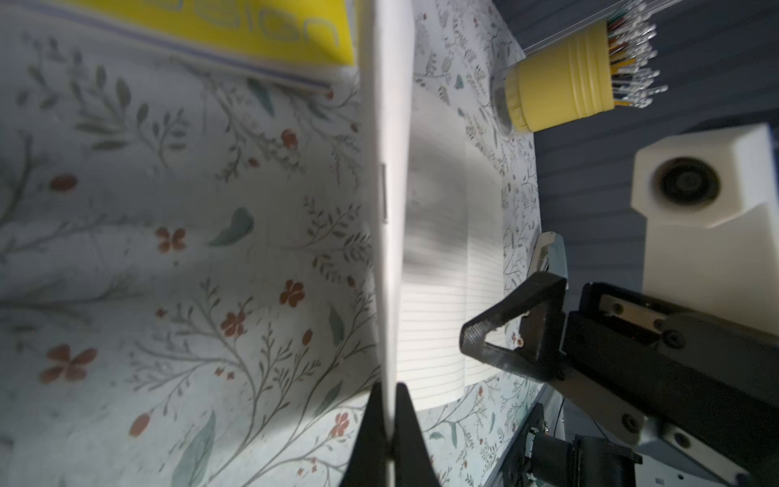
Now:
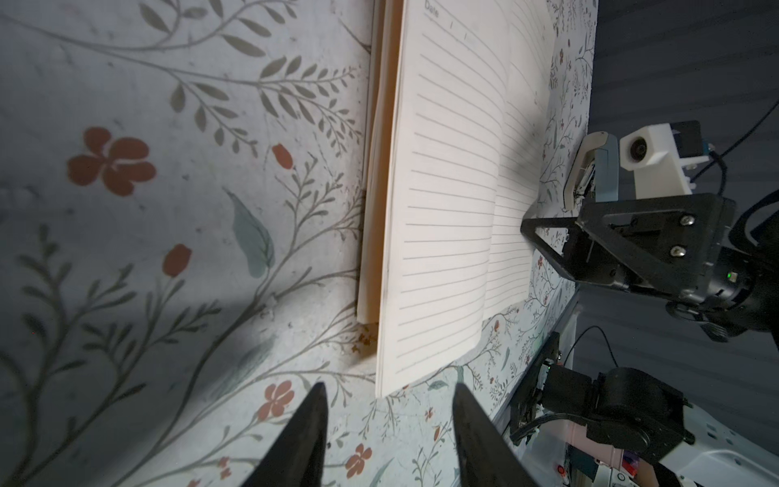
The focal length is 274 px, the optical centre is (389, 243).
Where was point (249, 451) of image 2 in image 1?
[326, 457]
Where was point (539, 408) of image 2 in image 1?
[531, 478]
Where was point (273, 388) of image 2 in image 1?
[339, 416]
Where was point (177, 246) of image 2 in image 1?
[308, 330]
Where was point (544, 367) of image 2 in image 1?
[530, 435]
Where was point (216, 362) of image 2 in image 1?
[316, 394]
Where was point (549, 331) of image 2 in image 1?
[533, 401]
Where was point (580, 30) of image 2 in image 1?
[522, 166]
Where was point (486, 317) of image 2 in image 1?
[470, 383]
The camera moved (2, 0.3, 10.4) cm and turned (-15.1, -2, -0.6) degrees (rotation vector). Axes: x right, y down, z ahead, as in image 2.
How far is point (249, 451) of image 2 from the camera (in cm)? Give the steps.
Match in image 1: (326, 457)
Lens distortion: small, but non-square pixels can throw off triangulation
Estimated depth ~ 10.9 cm
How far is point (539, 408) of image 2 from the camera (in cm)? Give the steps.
Match in image 1: (531, 478)
Lens distortion: small, but non-square pixels can throw off triangulation
Estimated depth ~ 39.3 cm
